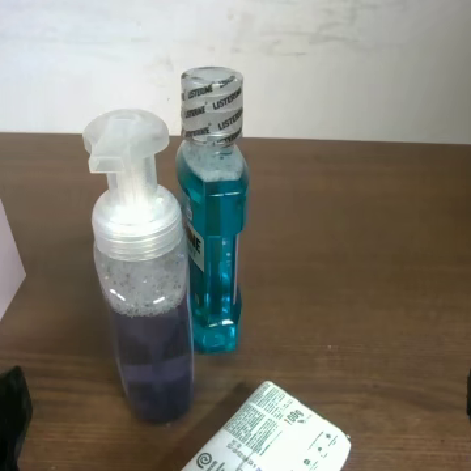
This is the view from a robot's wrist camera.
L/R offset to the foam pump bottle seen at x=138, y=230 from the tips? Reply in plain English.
I'd say 4.1 centimetres to the left.

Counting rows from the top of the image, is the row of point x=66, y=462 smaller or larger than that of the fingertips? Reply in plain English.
The row number is larger for point x=66, y=462.

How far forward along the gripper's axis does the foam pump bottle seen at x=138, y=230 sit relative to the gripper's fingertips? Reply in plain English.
Roughly 9.4 centimetres.

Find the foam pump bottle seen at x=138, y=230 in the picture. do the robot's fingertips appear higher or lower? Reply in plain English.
The robot's fingertips are lower in the picture.

